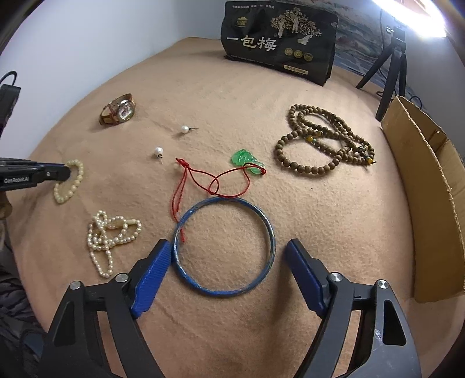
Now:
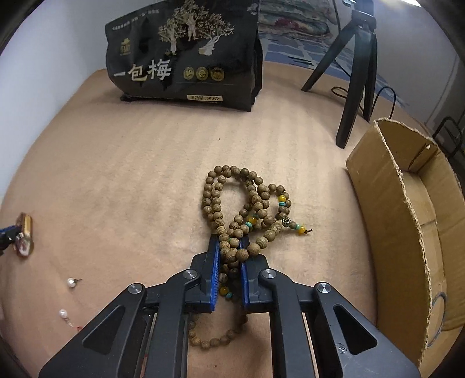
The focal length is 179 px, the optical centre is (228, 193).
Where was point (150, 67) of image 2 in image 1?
[259, 41]
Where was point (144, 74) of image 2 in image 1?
[254, 43]
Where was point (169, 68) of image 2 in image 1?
[274, 45]
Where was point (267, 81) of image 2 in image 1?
[334, 75]
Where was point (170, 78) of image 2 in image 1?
[274, 51]
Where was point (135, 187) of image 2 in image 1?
[254, 96]
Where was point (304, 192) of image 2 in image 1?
[355, 126]
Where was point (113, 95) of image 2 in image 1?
[215, 54]
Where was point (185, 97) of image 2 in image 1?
[282, 66]
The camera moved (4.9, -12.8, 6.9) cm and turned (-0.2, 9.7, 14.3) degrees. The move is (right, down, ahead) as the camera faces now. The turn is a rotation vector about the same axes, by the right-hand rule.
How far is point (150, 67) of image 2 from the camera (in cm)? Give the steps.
Match in image 1: (259, 41)
Lens distortion: too large to triangulate
Estimated depth ~ 18.1 cm
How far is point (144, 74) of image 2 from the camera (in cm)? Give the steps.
Match in image 1: (254, 43)
Lens distortion: too large to triangulate
Estimated depth ~ 18.8 cm
